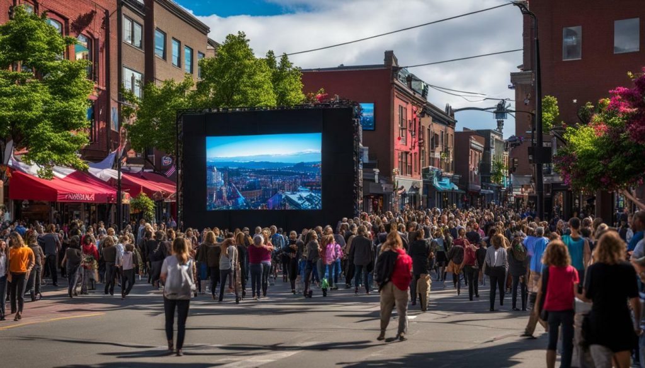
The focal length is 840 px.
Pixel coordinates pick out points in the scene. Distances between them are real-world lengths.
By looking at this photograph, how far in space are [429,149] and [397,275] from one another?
6618cm

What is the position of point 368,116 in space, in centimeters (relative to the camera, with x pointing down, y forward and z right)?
(-526, 6494, 358)

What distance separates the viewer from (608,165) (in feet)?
86.9

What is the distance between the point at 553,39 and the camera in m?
51.7

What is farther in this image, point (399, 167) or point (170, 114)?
point (399, 167)

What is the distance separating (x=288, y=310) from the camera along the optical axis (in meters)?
18.4

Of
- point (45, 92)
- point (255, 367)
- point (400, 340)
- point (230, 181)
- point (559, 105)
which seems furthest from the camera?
point (559, 105)

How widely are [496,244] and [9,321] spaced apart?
10.1 metres

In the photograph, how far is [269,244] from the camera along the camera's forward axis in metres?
22.7

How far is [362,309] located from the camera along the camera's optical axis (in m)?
18.2

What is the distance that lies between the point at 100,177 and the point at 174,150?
5757mm

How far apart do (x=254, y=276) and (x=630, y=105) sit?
1049cm

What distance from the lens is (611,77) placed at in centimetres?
5050

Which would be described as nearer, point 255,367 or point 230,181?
point 255,367

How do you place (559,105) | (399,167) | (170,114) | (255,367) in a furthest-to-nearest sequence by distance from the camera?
(399,167), (559,105), (170,114), (255,367)

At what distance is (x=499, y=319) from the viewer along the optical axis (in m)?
16.4

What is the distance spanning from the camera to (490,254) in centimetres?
1756

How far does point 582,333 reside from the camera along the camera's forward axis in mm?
8750

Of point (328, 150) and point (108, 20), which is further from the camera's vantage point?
point (108, 20)

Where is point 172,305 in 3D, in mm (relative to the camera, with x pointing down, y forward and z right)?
(1797, 12422, -2221)

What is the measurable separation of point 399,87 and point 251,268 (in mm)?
47478

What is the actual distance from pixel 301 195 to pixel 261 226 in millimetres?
1973

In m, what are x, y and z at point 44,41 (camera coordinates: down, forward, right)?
(-4.60, 27.17, -8.99)
